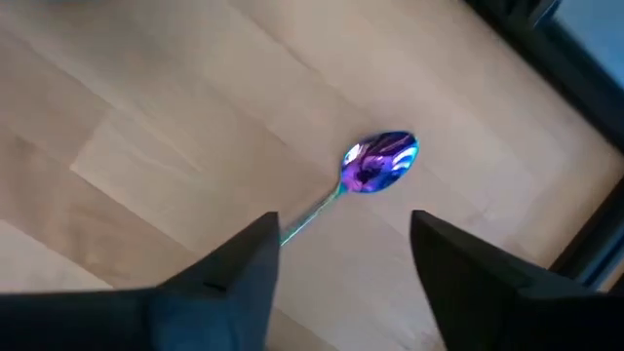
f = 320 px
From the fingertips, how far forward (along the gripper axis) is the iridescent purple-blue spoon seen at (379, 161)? Roughly 9.9 cm
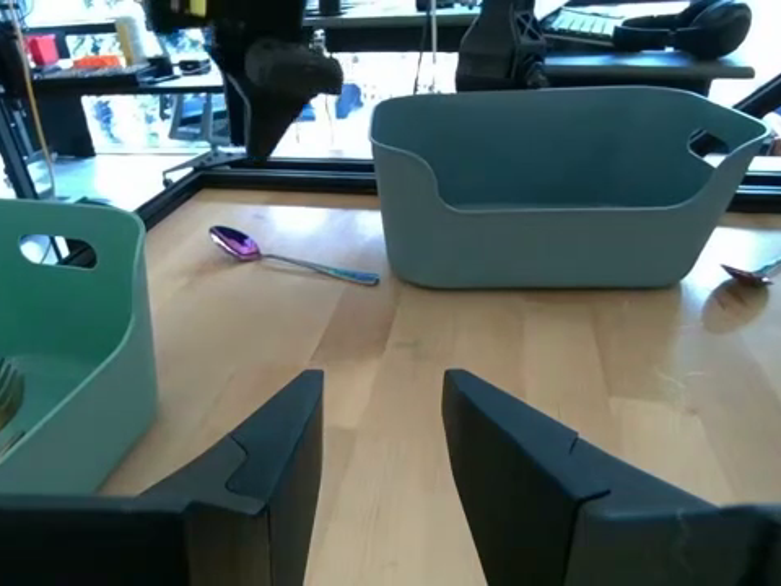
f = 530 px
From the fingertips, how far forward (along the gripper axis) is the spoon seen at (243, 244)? Roughly 39.3 cm
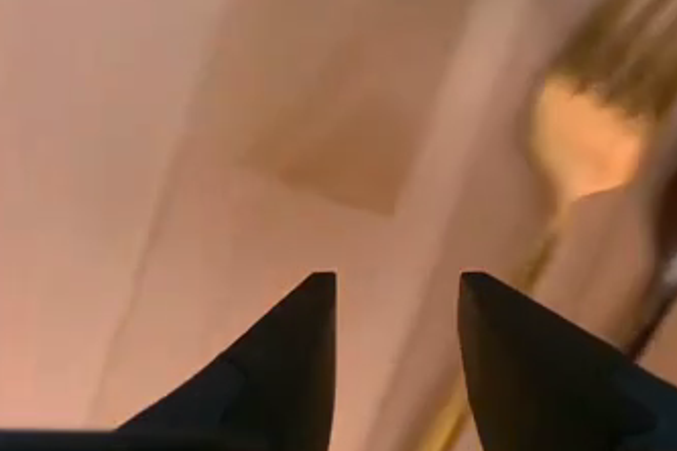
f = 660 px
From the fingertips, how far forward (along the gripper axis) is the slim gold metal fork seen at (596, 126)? Roughly 3.8 cm
